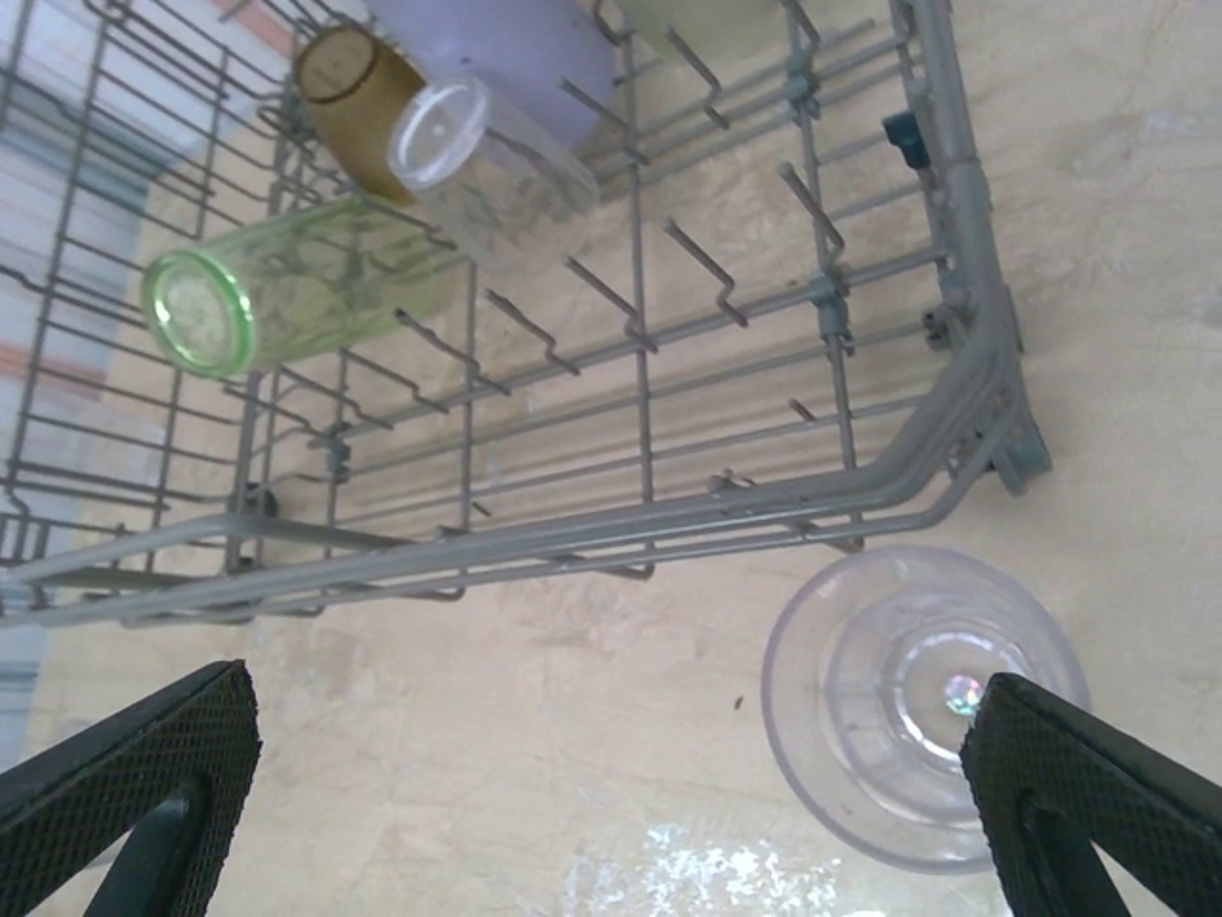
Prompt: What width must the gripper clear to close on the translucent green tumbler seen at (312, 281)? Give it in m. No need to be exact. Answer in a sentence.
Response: The true width of the translucent green tumbler seen at (312, 281) is 0.07 m.

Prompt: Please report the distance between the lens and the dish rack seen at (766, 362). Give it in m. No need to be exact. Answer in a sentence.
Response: Seen from the camera, the dish rack seen at (766, 362) lies at a depth of 0.35 m.

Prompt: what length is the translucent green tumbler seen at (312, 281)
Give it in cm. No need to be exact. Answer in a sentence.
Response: The maximum extent of the translucent green tumbler seen at (312, 281) is roughly 16 cm.

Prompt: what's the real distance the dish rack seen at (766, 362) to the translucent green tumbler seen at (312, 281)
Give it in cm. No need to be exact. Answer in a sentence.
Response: Between the dish rack seen at (766, 362) and the translucent green tumbler seen at (312, 281), the distance is 23 cm.

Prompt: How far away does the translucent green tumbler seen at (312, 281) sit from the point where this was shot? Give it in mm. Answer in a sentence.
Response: From the lens, the translucent green tumbler seen at (312, 281) is about 380 mm away.

